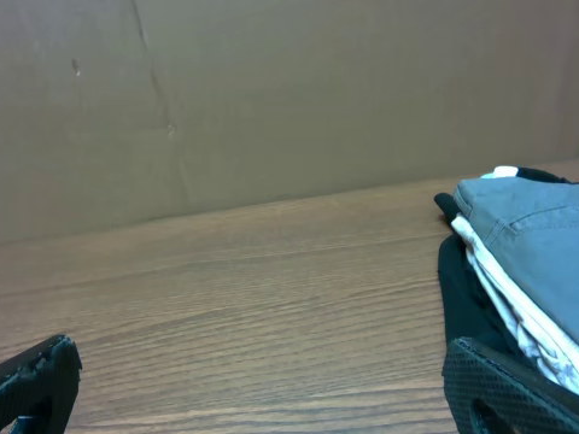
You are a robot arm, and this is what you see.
For the point at (471,221) and the point at (520,158), which is farther from the camera? Tell me briefly.
Answer: the point at (520,158)
Give me the range from the camera to the point at (431,37). In centimeters, please. Answer in a sentence.
Answer: It's about 55.8cm away.
Find the depth of the point at (214,88). In centimeters, please. Tell me briefly.
Answer: Roughly 55.7cm from the viewpoint.
Estimate depth: the point at (387,52). In centimeters, please. Answer in a sentence.
Answer: That's 56.0cm.
